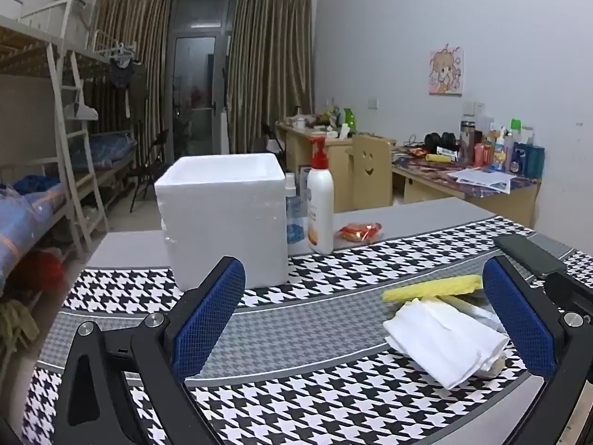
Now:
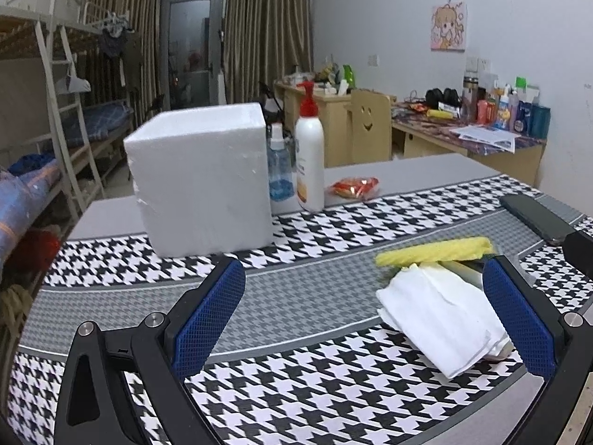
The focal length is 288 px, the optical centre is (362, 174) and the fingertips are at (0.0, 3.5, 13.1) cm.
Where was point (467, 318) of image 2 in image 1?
[461, 341]
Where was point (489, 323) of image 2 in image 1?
[480, 343]
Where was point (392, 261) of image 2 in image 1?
[397, 297]
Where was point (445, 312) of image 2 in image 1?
[442, 337]
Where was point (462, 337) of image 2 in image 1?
[457, 357]
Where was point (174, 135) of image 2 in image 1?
[203, 183]
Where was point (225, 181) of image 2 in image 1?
[248, 226]
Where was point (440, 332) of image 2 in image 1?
[439, 353]
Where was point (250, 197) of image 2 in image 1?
[268, 240]
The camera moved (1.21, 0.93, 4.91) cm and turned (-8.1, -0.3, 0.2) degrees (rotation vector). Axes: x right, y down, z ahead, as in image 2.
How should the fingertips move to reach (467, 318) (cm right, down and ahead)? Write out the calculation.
In image 1: (461, 341)
Lens distortion: too large to triangulate
Estimated depth ≈ 19.1 cm
Right of the camera ≈ 8.0 cm
Down from the camera ≈ 11.1 cm
Offset = (right, down, depth) - fingertips = (8.0, 11.1, 19.1) - (0.0, 3.5, 13.1) = (8.0, 7.6, 6.0) cm
Between the fingers? no
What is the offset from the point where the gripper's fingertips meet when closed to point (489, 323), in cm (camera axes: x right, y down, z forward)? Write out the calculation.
In image 1: (480, 343)
Lens distortion: too large to triangulate
Estimated depth ≈ 18.0 cm
Right of the camera ≈ 9.5 cm
Down from the camera ≈ 11.2 cm
Offset = (right, down, depth) - fingertips = (9.5, 11.2, 18.0) - (0.0, 3.5, 13.1) = (9.5, 7.7, 4.9) cm
Between the fingers? no
